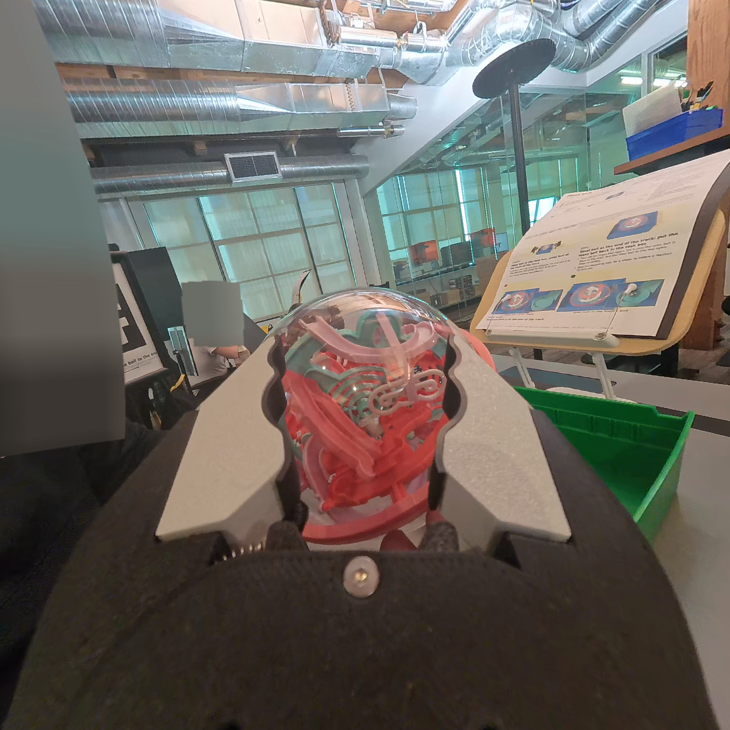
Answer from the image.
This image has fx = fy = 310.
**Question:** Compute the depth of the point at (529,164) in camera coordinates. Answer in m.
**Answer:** 3.99 m

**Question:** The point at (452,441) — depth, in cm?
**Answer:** 8 cm

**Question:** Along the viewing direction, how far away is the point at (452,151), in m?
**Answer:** 4.84 m

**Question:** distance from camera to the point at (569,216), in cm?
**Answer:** 62 cm

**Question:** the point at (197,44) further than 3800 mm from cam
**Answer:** no

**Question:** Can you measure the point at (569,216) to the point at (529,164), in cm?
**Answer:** 444 cm

